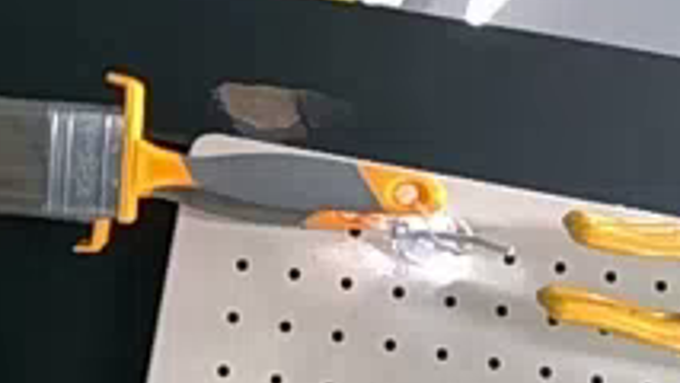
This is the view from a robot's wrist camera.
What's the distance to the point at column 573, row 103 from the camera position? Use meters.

0.457 m

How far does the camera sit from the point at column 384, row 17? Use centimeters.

44.7 cm

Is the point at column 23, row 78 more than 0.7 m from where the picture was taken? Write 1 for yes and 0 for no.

0

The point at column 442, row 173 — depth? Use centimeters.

44.1 cm

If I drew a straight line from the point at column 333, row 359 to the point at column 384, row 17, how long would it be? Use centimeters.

21.5 cm

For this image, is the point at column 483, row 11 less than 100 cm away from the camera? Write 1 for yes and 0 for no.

0

